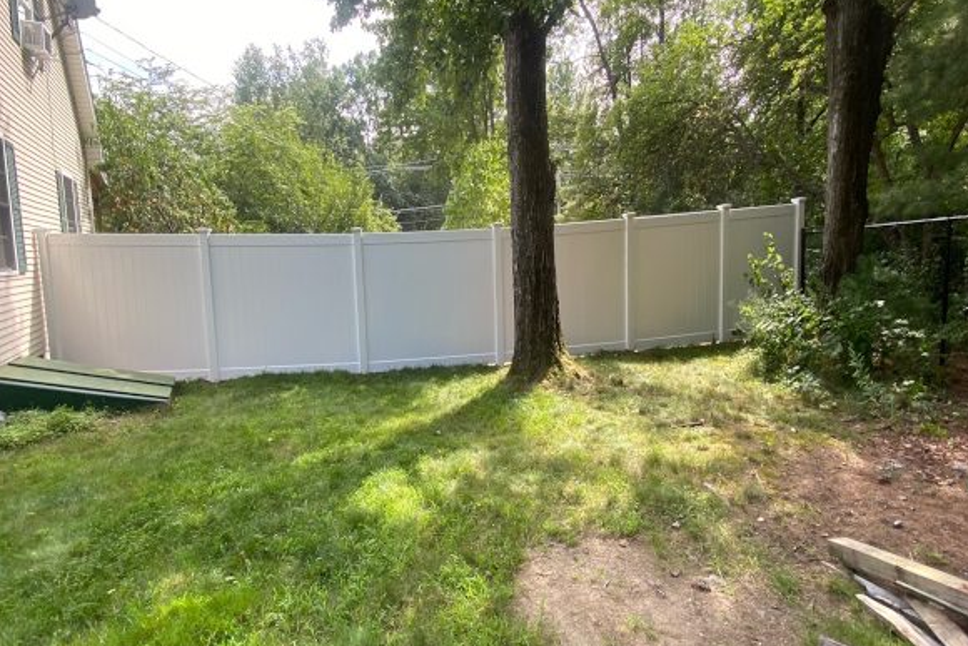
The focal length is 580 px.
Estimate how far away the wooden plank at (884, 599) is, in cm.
219.7
